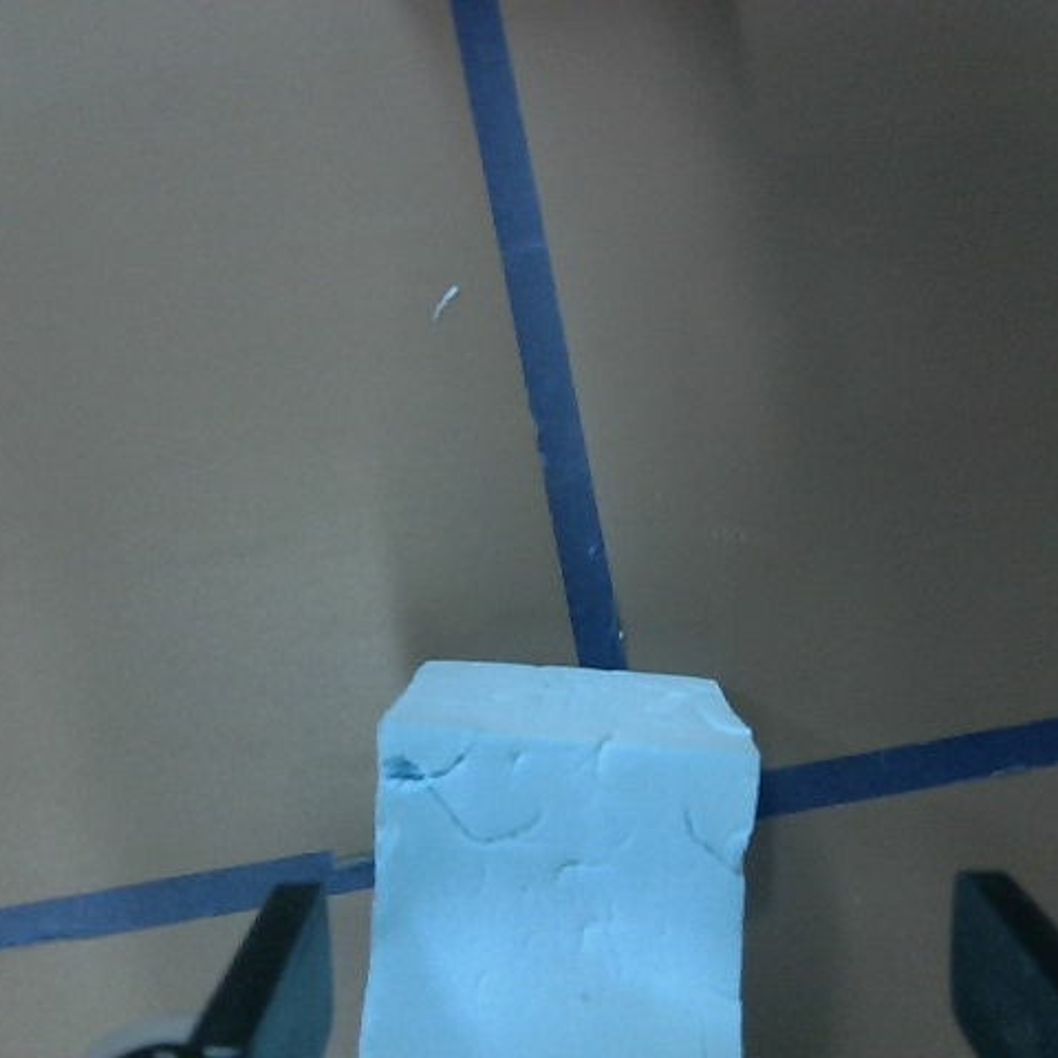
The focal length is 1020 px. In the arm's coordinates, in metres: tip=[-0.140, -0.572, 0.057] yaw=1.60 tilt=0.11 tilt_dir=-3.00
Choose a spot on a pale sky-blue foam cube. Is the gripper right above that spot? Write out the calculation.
Pale sky-blue foam cube: pixel (563, 873)
Where the gripper would land: (634, 899)
Gap right in the picture ≈ -0.011 m
Gap up in the picture ≈ 0.006 m
Picture right, in the arm's axes = (cos(yaw), sin(yaw)) = (cos(1.60), sin(1.60)) = (-0.029, 1.000)
Picture up, in the arm's axes = (-sin(yaw), cos(yaw)) = (-1.000, -0.029)
Move = gap right * picture right + gap up * picture up = -0.011 * (-0.029, 1.000) + 0.006 * (-1.000, -0.029) = (-0.006, -0.011) m
Goal = tip + move = (-0.140, -0.572) + (-0.006, -0.011) = (-0.146, -0.583) m
Distance to move = sqrt((-0.006)^2 + (-0.011)^2) = 0.013 m
Lined up (within 0.02 m)? 0.013 < 0.02, so yes
